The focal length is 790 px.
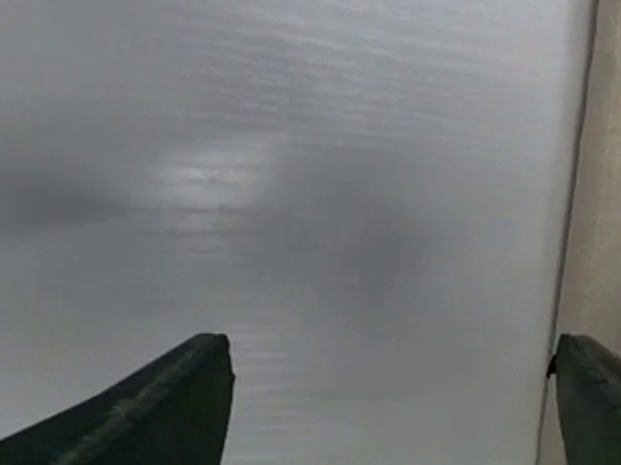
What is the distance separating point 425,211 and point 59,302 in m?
0.093

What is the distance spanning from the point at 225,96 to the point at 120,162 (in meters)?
0.027

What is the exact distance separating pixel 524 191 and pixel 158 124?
10.4 centimetres

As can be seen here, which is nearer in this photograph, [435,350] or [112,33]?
[112,33]

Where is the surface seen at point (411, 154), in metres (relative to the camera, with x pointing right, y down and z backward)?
(0.026, -0.020, -0.204)

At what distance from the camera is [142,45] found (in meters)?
0.169

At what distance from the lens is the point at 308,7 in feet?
0.586

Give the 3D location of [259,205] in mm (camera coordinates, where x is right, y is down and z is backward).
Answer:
(-12, -6, -194)

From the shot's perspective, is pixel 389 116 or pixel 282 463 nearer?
pixel 389 116

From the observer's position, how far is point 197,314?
19.9 cm

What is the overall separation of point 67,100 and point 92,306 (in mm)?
48

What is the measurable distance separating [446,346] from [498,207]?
0.046 metres

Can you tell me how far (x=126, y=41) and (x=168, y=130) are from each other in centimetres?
2.1

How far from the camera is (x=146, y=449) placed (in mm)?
116

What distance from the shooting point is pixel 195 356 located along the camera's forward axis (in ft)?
0.465

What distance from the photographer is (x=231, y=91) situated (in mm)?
180

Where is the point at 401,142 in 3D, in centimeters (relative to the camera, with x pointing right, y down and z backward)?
(2.3, -2.3, -20.1)

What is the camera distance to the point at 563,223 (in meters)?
0.233

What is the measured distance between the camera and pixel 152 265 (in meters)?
0.190

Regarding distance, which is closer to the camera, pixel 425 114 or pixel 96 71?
pixel 96 71

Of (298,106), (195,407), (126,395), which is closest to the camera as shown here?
(126,395)

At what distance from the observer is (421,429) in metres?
0.245

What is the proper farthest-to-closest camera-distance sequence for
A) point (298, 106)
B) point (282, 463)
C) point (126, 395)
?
point (282, 463) → point (298, 106) → point (126, 395)
